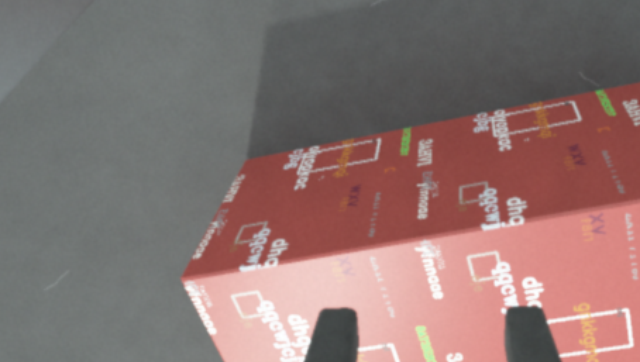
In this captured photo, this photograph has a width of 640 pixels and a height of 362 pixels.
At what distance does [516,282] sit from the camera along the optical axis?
0.18 meters

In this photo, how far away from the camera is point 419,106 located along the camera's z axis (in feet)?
0.75

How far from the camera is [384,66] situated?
224mm

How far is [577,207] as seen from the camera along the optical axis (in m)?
0.16

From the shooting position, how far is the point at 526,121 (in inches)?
8.29

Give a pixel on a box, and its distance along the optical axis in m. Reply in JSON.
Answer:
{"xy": [480, 244], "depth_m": 0.173}

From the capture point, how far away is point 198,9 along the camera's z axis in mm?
226

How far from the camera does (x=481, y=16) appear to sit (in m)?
0.21

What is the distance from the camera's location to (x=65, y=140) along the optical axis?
0.26 metres
